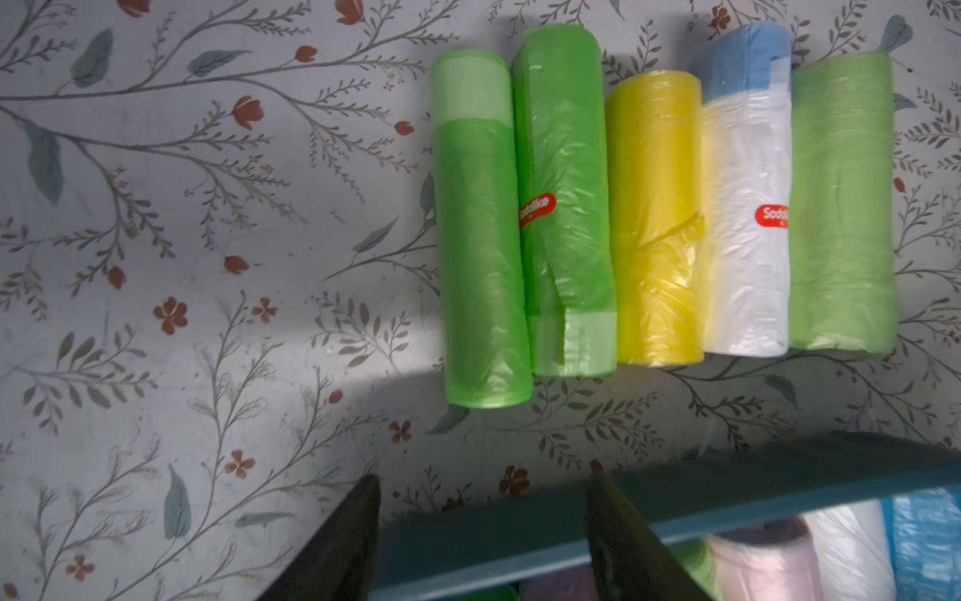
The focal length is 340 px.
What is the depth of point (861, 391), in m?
0.206
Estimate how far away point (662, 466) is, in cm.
19.0
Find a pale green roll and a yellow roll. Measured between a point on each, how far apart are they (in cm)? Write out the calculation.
Pale green roll: pixel (843, 207), depth ~ 15.6 cm
Yellow roll: pixel (655, 223), depth ~ 15.1 cm
Gap in the image plane ~ 9.0 cm
Depth gap = 15.6 - 15.1 = 0.5 cm
Distance = sqrt(gap in the image plane**2 + depth gap**2) = sqrt(9.0**2 + 0.5**2) = 9.0 cm
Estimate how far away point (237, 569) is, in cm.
17.3
